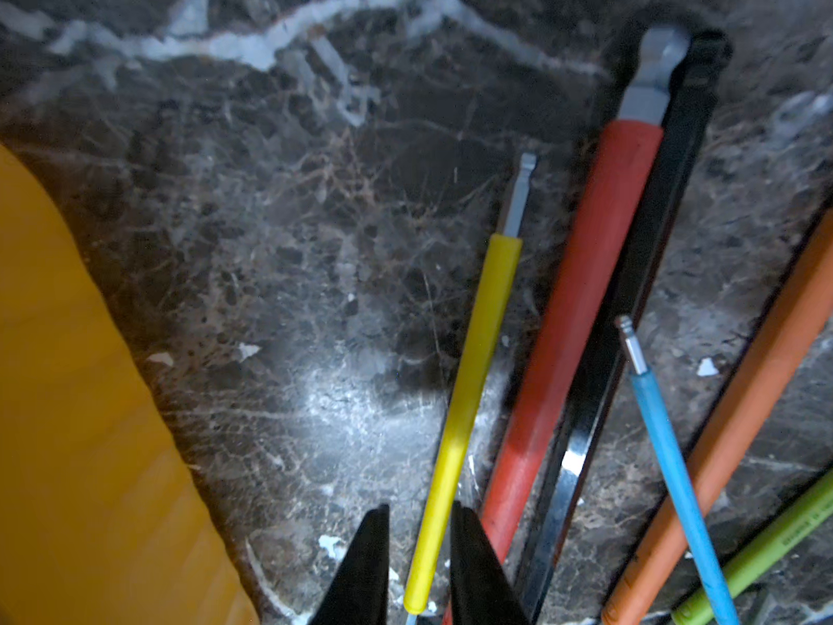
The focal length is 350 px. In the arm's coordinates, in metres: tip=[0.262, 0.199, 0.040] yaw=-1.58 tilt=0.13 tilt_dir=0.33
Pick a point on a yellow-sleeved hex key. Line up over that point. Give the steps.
Yellow-sleeved hex key: pixel (467, 389)
Spot straight below the gripper: (421, 439)
Error right in the picture ≈ 0.015 m
Error up in the picture ≈ 0.023 m
Picture right, in the arm's axes = (cos(yaw), sin(yaw)) = (cos(-1.58), sin(-1.58)) = (-0.009, -1.000)
Picture up, in the arm's axes = (-sin(yaw), cos(yaw)) = (1.000, -0.009)
Move = error right × picture right + error up × picture up = 0.015 × (-0.009, -1.000) + 0.023 × (1.000, -0.009) = (0.023, -0.015) m
New position = tip + move = (0.262, 0.199) + (0.023, -0.015) = (0.285, 0.184) m
Length of the move = √(0.023² + (-0.015)²) = 0.027 m
Lined up already (within 0.02 m)? 0.027 ≥ 0.02, so no
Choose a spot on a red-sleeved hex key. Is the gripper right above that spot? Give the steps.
Red-sleeved hex key: pixel (569, 324)
Spot straight below the gripper: (421, 439)
Error right in the picture ≈ 0.043 m
Error up in the picture ≈ 0.044 m
Picture right, in the arm's axes = (cos(yaw), sin(yaw)) = (cos(-1.58), sin(-1.58)) = (-0.009, -1.000)
Picture up, in the arm's axes = (-sin(yaw), cos(yaw)) = (1.000, -0.009)
Move = error right × picture right + error up × picture up = 0.043 × (-0.009, -1.000) + 0.044 × (1.000, -0.009) = (0.044, -0.043) m
New position = tip + move = (0.262, 0.199) + (0.044, -0.043) = (0.306, 0.156) m
Length of the move = √(0.044² + (-0.043)²) = 0.062 m
Lined up (within 0.02 m)? 0.062 ≥ 0.02, so no
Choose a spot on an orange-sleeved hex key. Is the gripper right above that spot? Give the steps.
Orange-sleeved hex key: pixel (764, 379)
Spot straight below the gripper: (421, 439)
Error right in the picture ≈ 0.103 m
Error up in the picture ≈ 0.028 m
Picture right, in the arm's axes = (cos(yaw), sin(yaw)) = (cos(-1.58), sin(-1.58)) = (-0.009, -1.000)
Picture up, in the arm's axes = (-sin(yaw), cos(yaw)) = (1.000, -0.009)
Move = error right × picture right + error up × picture up = 0.103 × (-0.009, -1.000) + 0.028 × (1.000, -0.009) = (0.027, -0.103) m
New position = tip + move = (0.262, 0.199) + (0.027, -0.103) = (0.289, 0.096) m
Length of the move = √(0.027² + (-0.103)²) = 0.106 m
Lined up (within 0.02 m)? 0.106 ≥ 0.02, so no
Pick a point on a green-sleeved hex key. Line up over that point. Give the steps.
Green-sleeved hex key: pixel (812, 504)
Spot straight below the gripper: (421, 439)
Error right in the picture ≈ 0.139 m
Error up in the picture ≈ -0.020 m
Picture right, in the arm's axes = (cos(yaw), sin(yaw)) = (cos(-1.58), sin(-1.58)) = (-0.009, -1.000)
Picture up, in the arm's axes = (-sin(yaw), cos(yaw)) = (1.000, -0.009)
Move = error right × picture right + error up × picture up = 0.139 × (-0.009, -1.000) + (-0.020) × (1.000, -0.009) = (-0.021, -0.139) m
New position = tip + move = (0.262, 0.199) + (-0.021, -0.139) = (0.241, 0.060) m
Length of the move = √((-0.021)² + (-0.139)²) = 0.141 m
Lined up already (within 0.02 m)? 0.141 ≥ 0.02, so no
